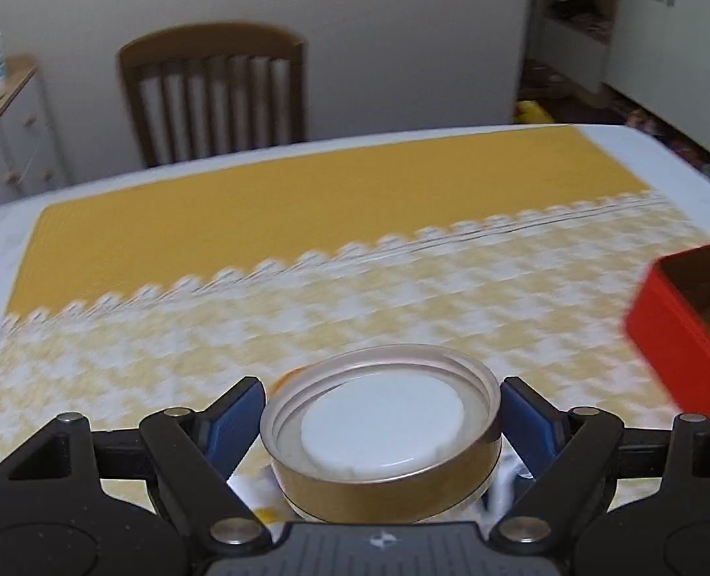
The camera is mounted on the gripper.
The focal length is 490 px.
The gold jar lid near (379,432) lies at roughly 13.5 cm from the camera.
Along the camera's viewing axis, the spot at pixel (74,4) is 82.3 cm out.
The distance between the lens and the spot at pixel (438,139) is 55.5 cm.
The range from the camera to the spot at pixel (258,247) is 41.6 cm.
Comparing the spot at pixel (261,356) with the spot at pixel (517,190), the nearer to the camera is the spot at pixel (261,356).
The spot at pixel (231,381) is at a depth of 32.0 cm.
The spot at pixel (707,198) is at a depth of 48.9 cm.
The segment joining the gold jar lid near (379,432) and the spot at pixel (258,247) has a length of 30.4 cm.
